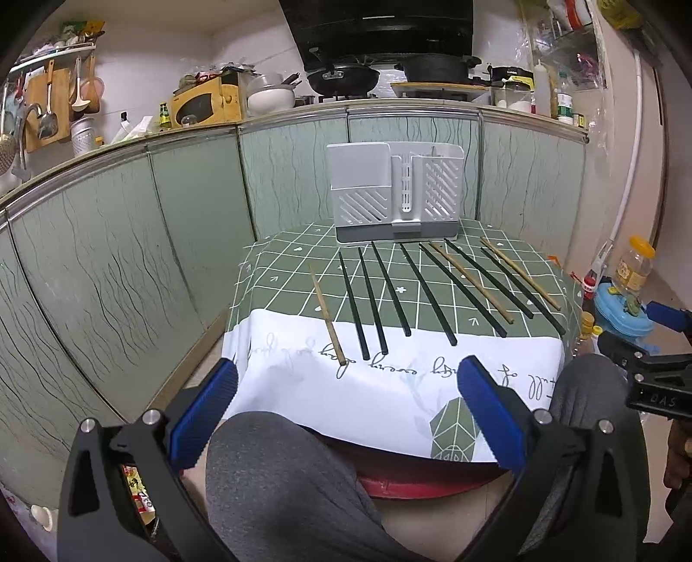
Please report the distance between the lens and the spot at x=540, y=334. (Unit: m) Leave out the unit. 0.258
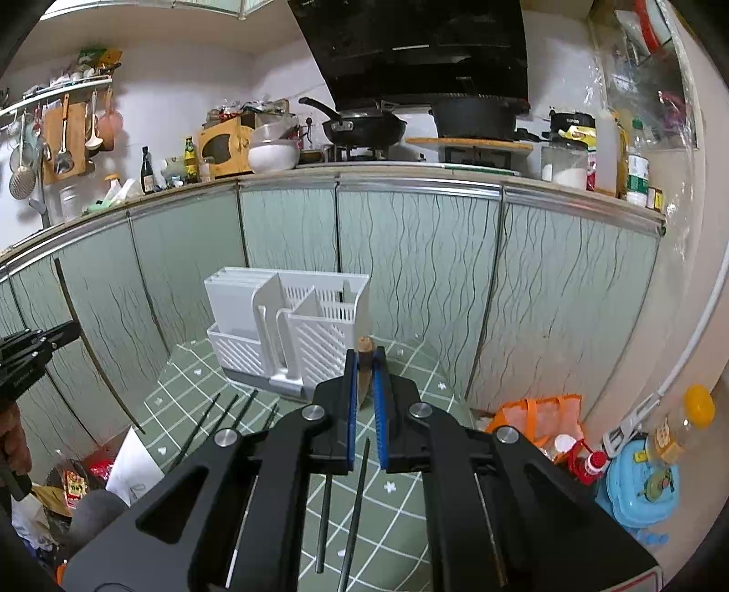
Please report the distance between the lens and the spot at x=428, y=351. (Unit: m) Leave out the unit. 0.525
